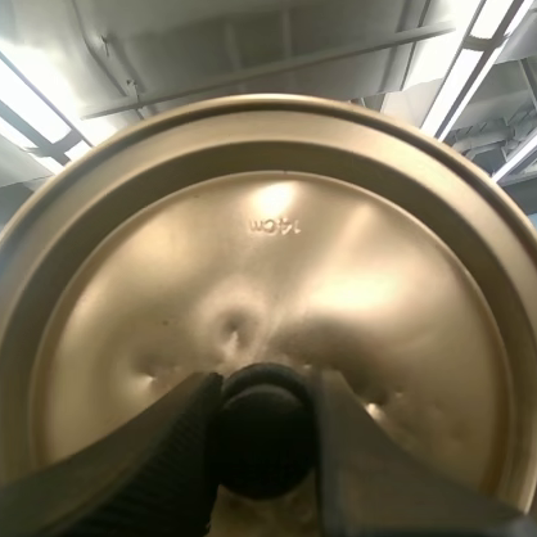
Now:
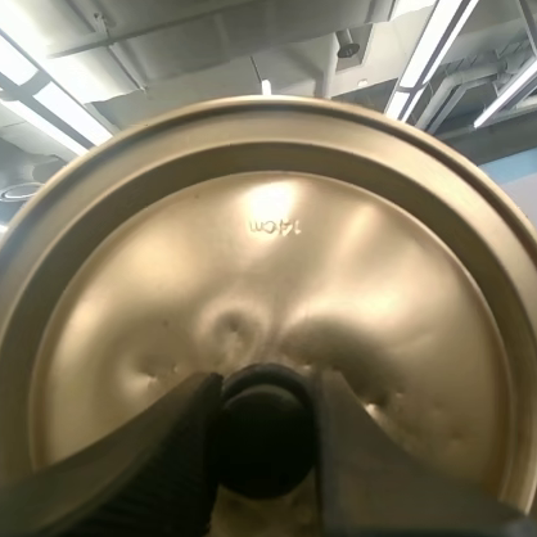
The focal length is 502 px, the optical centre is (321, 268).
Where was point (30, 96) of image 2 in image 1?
[61, 153]
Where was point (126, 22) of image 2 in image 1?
[156, 88]
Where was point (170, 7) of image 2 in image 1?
[197, 75]
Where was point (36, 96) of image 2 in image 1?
[67, 153]
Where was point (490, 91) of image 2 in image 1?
[498, 156]
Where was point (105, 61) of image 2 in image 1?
[133, 122]
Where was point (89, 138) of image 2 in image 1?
hidden
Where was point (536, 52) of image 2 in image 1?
out of view
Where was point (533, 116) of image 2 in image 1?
out of view
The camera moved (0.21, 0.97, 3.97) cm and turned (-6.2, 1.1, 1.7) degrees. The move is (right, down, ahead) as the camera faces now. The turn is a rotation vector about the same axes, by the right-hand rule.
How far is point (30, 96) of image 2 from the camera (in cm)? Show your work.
Same point in image 1: (61, 153)
Lens distortion: small
With the camera's turn undone = (61, 153) rotated by (6.2, -1.1, -1.7) degrees = (36, 101)
Disparity in x = 36 - 30 = 6 px, too small to triangulate
Estimated depth ≈ 201.2 cm
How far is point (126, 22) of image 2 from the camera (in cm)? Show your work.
Same point in image 1: (156, 88)
Lens distortion: small
With the camera's turn undone = (156, 88) rotated by (6.2, -1.1, -1.7) degrees = (131, 28)
Disparity in y = 28 - 22 = 6 px, too small to triangulate
Estimated depth ≈ 194.8 cm
